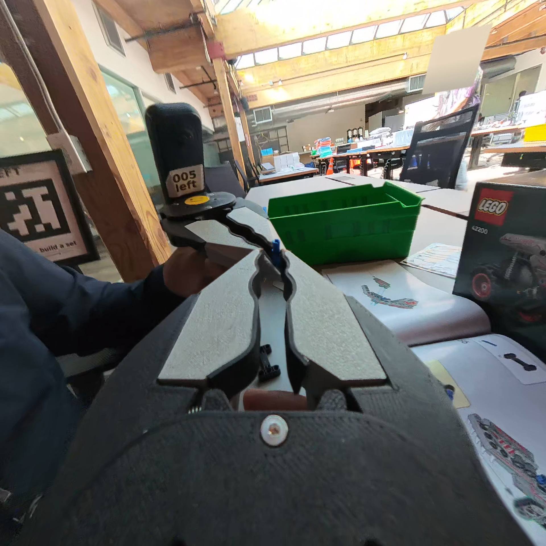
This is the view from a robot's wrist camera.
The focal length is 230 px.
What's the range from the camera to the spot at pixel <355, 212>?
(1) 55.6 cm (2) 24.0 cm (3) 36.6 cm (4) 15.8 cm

(3)

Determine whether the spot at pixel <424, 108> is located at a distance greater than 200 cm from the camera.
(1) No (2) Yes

(2)

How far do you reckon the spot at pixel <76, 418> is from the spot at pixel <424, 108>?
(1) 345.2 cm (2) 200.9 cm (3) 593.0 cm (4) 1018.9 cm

(3)

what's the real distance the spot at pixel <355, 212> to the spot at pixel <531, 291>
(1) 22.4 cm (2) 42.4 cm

(1)

